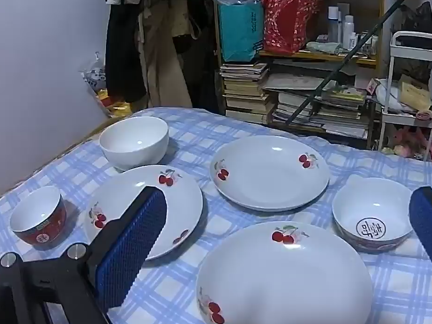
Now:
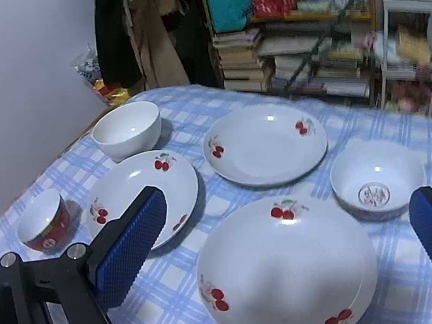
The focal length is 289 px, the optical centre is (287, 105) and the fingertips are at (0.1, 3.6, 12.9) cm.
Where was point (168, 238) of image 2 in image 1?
[167, 251]
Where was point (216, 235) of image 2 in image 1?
[217, 252]
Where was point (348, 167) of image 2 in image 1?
[348, 201]
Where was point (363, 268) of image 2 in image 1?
[359, 293]
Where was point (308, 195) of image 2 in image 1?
[309, 223]
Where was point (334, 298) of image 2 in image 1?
[329, 319]
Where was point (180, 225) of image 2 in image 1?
[180, 239]
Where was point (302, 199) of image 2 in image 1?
[303, 226]
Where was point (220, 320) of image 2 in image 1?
out of view
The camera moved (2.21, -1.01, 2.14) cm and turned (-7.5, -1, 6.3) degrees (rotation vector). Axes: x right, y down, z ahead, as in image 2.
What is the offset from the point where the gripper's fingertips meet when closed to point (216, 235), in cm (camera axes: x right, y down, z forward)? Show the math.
Same point in image 1: (217, 252)
Lens distortion: too large to triangulate
Depth by eye ≈ 29.8 cm
Right of the camera ≈ -8.1 cm
Down from the camera ≈ 14.7 cm
From the fingertips = (right, down, depth) - fingertips = (-8.1, 14.7, 29.8) - (0.1, 3.6, 12.9) = (-8.2, 11.1, 16.9) cm
Between the fingers? no
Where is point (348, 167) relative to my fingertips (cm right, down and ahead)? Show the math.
Same point in image 1: (348, 201)
Lens distortion: too large to triangulate
Depth by eye ≈ 36.2 cm
Right of the camera ≈ 7.8 cm
Down from the camera ≈ 8.0 cm
From the fingertips = (right, down, depth) - fingertips = (7.8, 8.0, 36.2) - (0.1, 3.6, 12.9) = (7.7, 4.4, 23.3) cm
Between the fingers? no
